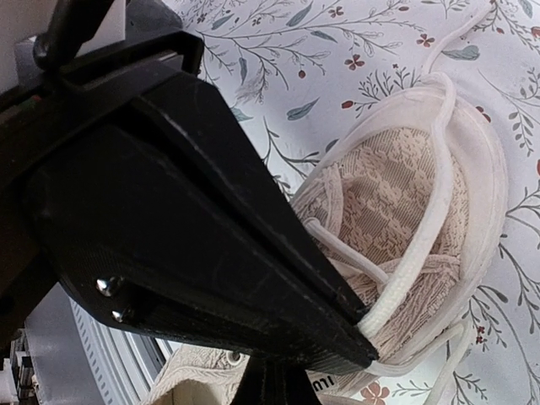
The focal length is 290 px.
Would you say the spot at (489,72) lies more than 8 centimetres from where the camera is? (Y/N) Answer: Y
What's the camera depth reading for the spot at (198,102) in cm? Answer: approximately 5.7 centimetres
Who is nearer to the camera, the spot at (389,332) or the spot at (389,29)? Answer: the spot at (389,332)
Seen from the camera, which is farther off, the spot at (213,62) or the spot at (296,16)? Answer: the spot at (213,62)
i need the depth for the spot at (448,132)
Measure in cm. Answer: approximately 9.4 centimetres
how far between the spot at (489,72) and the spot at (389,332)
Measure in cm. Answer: approximately 16.3 centimetres
